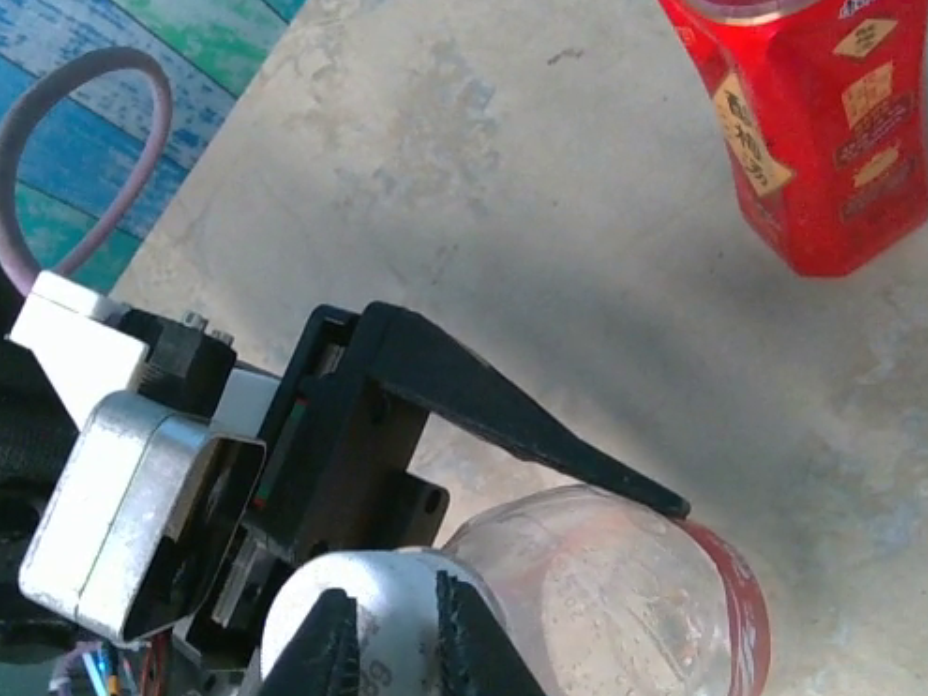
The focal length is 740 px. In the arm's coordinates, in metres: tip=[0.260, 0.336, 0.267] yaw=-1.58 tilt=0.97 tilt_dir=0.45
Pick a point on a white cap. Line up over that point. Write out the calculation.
White cap: at (394, 631)
Spot straight below the gripper: (554, 629)
Error right in the image ~ -0.001 m
Error up in the image ~ -0.001 m
Image right, in the arm's axes = (cos(yaw), sin(yaw)) = (cos(-1.58), sin(-1.58)) = (-0.009, -1.000)
Image up, in the arm's axes = (-sin(yaw), cos(yaw)) = (1.000, -0.009)
Move = error right * image right + error up * image up = -0.001 * (-0.009, -1.000) + (-0.001) * (1.000, -0.009) = (-0.001, 0.001) m
Goal = tip + move = (0.260, 0.336) + (-0.001, 0.001) = (0.259, 0.337) m
Distance to move = sqrt((-0.001)**2 + 0.001**2) = 0.001 m
Lined up to begin with (within 0.02 m)? 0.001 < 0.02, so yes
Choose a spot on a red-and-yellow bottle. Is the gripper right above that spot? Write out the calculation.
Red-and-yellow bottle: at (807, 98)
Spot straight below the gripper: (554, 629)
Error right in the image ~ 0.061 m
Error up in the image ~ 0.143 m
Image right, in the arm's axes = (cos(yaw), sin(yaw)) = (cos(-1.58), sin(-1.58)) = (-0.009, -1.000)
Image up, in the arm's axes = (-sin(yaw), cos(yaw)) = (1.000, -0.009)
Move = error right * image right + error up * image up = 0.061 * (-0.009, -1.000) + 0.143 * (1.000, -0.009) = (0.142, -0.062) m
Goal = tip + move = (0.260, 0.336) + (0.142, -0.062) = (0.402, 0.274) m
Distance to move = sqrt(0.142**2 + (-0.062)**2) = 0.155 m
Lined up (within 0.02 m)? 0.155 >= 0.02, so no
